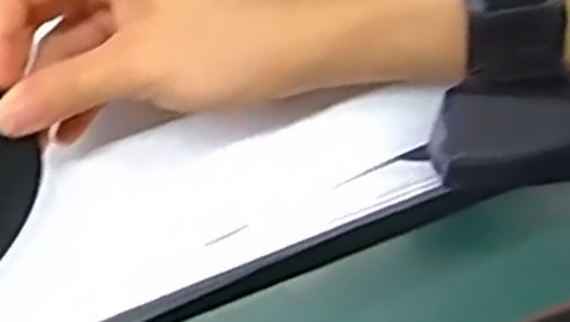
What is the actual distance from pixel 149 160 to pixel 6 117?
7.3 cm

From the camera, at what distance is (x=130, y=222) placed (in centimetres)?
38.2

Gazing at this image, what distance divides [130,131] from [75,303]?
0.072 meters

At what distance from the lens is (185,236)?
38.6cm

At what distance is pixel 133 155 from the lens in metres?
0.378

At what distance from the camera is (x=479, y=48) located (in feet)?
1.063

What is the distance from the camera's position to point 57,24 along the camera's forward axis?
0.356 meters

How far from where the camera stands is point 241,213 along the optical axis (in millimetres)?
386

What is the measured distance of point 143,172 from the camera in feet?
1.246

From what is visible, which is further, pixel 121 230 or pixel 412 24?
pixel 121 230

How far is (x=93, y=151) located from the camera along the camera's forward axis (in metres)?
0.376

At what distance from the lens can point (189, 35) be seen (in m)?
0.324

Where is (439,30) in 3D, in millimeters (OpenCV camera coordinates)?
(55, -46, 330)

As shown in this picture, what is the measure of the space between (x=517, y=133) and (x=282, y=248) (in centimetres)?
11.6

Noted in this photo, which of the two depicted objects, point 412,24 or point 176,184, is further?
point 176,184

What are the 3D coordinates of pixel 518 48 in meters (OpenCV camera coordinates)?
(0.081, -0.039, 0.320)

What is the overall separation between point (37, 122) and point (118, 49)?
3.8 centimetres

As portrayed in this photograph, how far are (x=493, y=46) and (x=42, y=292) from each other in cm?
19.8

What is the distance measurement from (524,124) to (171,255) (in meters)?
0.154

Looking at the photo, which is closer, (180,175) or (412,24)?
(412,24)

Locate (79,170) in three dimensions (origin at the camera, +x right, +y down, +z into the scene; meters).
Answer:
(-0.081, 0.004, 0.375)
